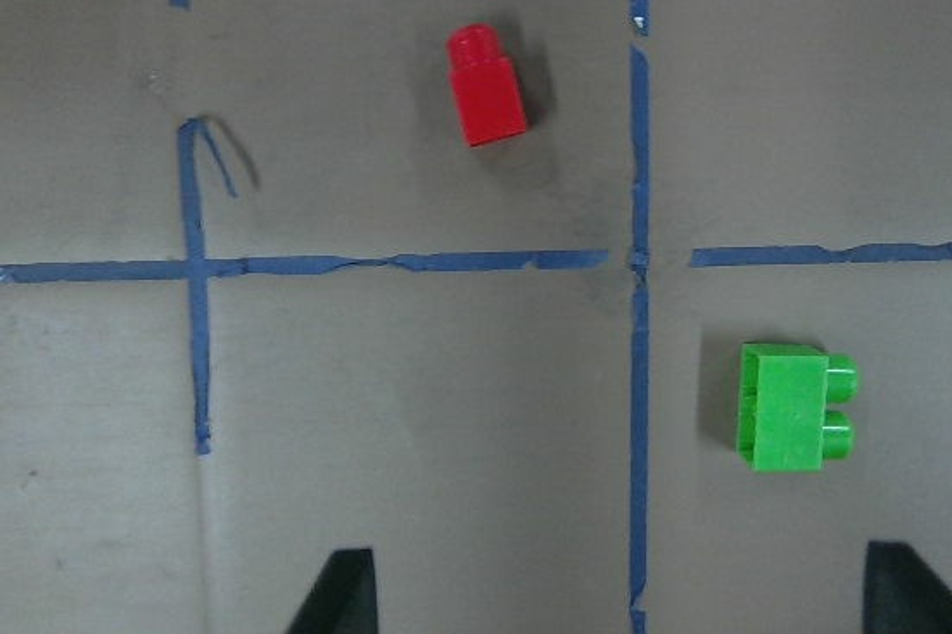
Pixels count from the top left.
In the wrist view, the vertical jog that puts the tool tip in line with the red block at pixel (x=486, y=83) is 12.5 centimetres up.
Relative to the end effector, the red block at pixel (x=486, y=83) falls on the left.
The approach depth from the fingertips to the red block at pixel (x=486, y=83) is about 25.0 centimetres.
